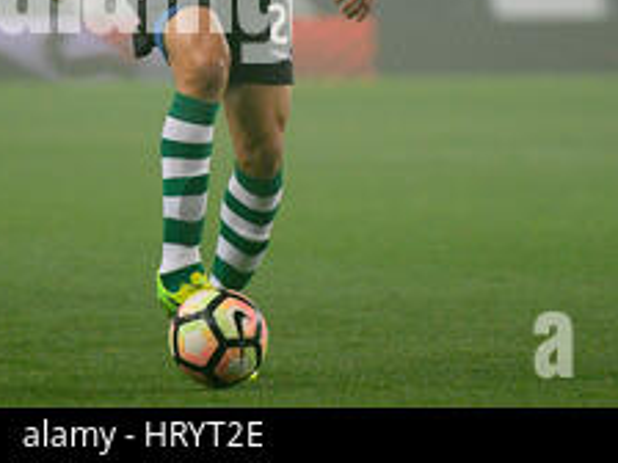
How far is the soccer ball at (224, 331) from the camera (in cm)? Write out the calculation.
Edge pixels: (218, 287), (218, 388)
Physical span ≈ 26.2 cm
Span in the image = 388 - 287 = 101 px
Focal length ≈ 4360 px
Depth = focal length · physical span / span in the image = 4360 · 26.2 / 101 = 1131.0 cm
